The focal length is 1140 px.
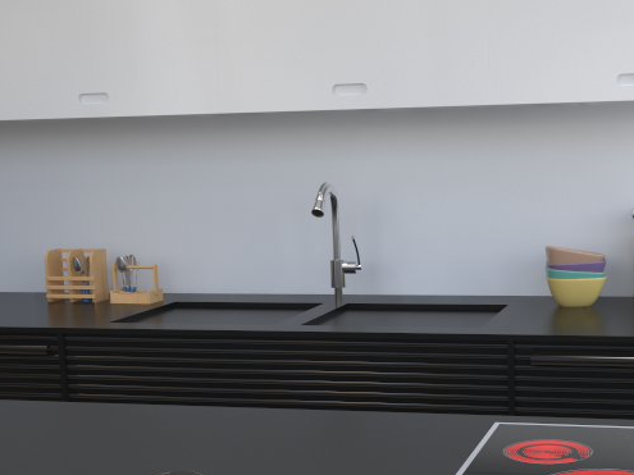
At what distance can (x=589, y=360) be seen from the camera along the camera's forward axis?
10.2 feet

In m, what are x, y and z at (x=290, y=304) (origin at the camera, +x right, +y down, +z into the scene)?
(-0.09, 0.24, 4.05)

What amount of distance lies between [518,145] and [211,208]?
3.91ft

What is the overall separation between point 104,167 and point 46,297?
555mm

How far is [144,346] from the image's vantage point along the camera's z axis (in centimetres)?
361

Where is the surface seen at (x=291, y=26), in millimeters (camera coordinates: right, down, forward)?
(-80, -697, 3840)

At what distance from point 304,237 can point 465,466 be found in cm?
240

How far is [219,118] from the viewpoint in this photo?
4.33 m

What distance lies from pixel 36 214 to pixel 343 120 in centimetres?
132

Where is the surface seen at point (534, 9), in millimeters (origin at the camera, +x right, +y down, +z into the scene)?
(684, -718, 3566)

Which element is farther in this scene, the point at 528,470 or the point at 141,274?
the point at 141,274

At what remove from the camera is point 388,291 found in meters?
4.17

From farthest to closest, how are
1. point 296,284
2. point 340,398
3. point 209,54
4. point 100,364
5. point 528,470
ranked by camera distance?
point 296,284 > point 209,54 > point 100,364 > point 340,398 > point 528,470

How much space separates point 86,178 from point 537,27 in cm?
190

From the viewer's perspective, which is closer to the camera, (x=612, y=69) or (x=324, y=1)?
(x=612, y=69)

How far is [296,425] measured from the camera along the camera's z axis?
226cm

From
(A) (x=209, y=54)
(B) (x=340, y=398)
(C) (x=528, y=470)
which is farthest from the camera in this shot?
(A) (x=209, y=54)

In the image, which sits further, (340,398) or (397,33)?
(397,33)

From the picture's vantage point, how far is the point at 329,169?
4.20 meters

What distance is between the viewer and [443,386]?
3.29m

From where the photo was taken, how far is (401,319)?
3.68m

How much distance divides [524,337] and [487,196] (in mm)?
932

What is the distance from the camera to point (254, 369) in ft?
11.4
